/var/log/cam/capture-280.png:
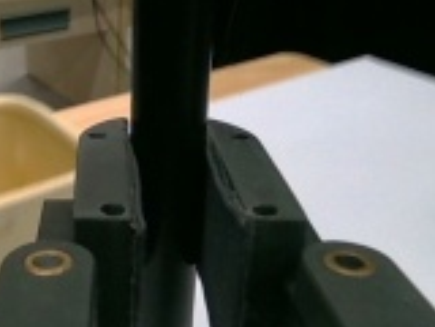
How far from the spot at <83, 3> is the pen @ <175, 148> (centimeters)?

163.3 centimetres

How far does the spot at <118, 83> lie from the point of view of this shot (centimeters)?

183.5 centimetres

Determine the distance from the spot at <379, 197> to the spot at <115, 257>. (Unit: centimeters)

37.3 centimetres

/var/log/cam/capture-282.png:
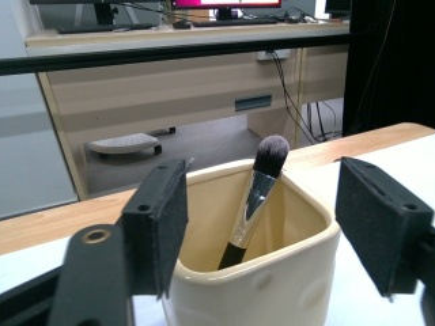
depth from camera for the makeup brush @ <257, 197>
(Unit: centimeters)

17.2 centimetres

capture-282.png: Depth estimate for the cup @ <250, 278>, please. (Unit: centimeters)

11.0 centimetres

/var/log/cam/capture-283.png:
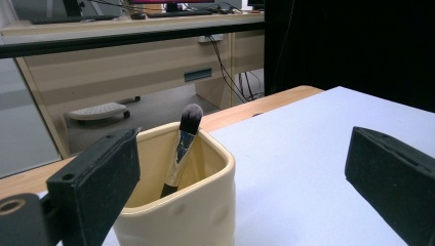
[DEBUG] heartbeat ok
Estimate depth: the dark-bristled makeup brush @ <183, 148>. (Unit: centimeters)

18.1 centimetres

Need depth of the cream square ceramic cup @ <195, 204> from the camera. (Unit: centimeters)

12.9 centimetres

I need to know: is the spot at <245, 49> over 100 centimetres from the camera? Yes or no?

yes

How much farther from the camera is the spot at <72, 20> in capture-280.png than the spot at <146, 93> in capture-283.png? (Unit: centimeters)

21.8 centimetres

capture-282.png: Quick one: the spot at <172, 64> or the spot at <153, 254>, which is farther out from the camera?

the spot at <172, 64>

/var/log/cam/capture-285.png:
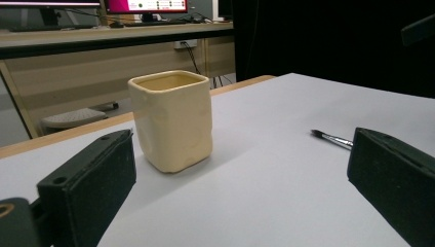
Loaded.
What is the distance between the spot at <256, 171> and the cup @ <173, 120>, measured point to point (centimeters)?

12.3 centimetres

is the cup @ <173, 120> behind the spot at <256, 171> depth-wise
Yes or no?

no

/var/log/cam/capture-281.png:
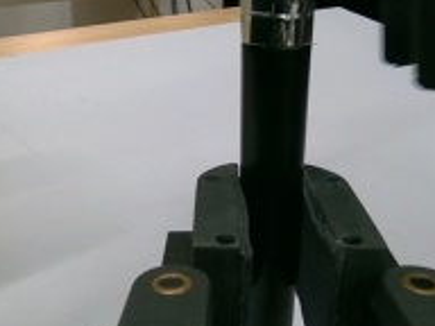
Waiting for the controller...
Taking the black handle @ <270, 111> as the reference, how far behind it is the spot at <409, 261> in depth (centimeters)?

15.4 centimetres

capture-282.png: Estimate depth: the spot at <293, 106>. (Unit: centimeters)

163.8 centimetres

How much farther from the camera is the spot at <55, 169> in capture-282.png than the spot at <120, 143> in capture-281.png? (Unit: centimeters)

97.5 centimetres

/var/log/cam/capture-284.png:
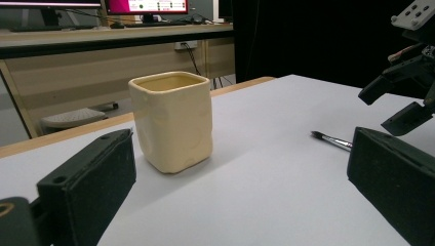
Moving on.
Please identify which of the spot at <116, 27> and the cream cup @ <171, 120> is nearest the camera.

the cream cup @ <171, 120>

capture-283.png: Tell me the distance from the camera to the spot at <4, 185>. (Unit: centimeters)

31.4 centimetres

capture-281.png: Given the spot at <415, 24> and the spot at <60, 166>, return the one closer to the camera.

the spot at <415, 24>

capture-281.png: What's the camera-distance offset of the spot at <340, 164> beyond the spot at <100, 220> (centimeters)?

6.7 centimetres

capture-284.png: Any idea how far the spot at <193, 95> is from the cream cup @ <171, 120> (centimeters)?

3.8 centimetres

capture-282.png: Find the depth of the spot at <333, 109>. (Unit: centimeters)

180.3 centimetres

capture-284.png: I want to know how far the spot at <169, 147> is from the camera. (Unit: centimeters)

25.6 centimetres

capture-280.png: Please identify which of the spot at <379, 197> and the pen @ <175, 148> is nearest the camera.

the pen @ <175, 148>

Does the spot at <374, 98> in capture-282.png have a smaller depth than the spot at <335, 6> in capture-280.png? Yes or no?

yes

